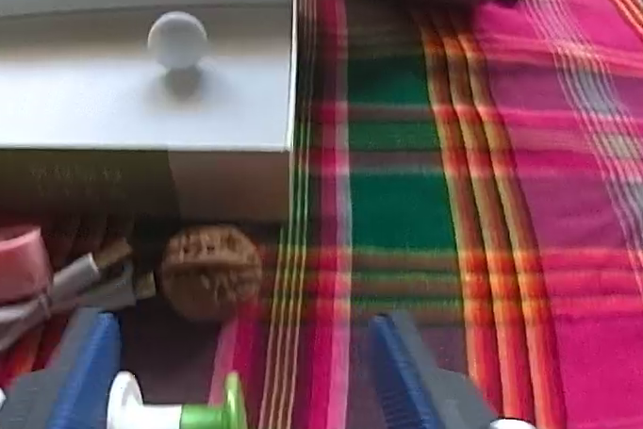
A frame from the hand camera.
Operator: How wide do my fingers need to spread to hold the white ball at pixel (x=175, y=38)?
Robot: about 2.6 cm
